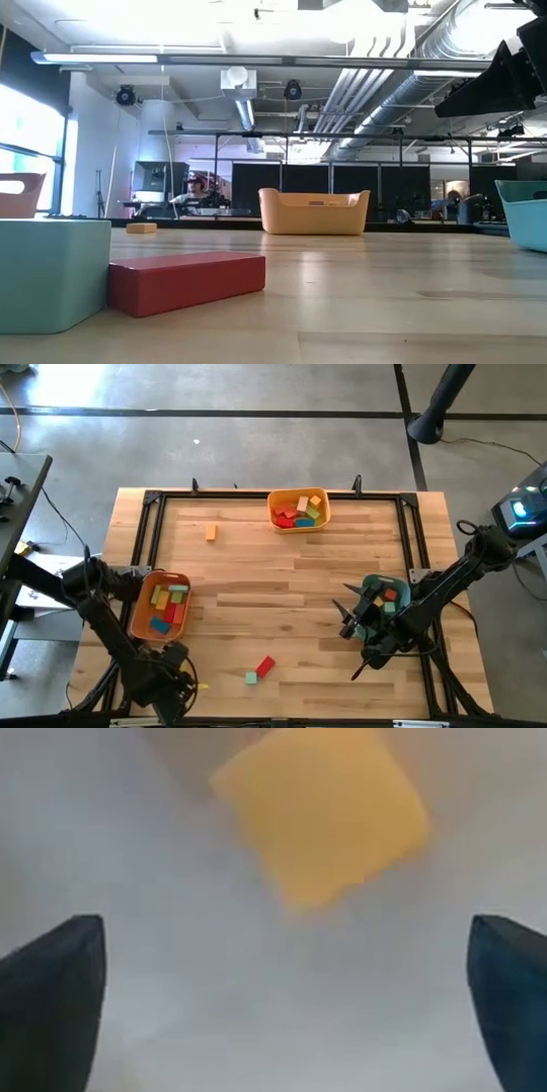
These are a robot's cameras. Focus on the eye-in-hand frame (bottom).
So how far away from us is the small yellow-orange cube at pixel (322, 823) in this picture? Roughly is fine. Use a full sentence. The distance between the lens and the small yellow-orange cube at pixel (322, 823) is 13cm.
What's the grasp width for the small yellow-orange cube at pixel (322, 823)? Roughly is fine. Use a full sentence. Measured across, the small yellow-orange cube at pixel (322, 823) comes to 3cm.
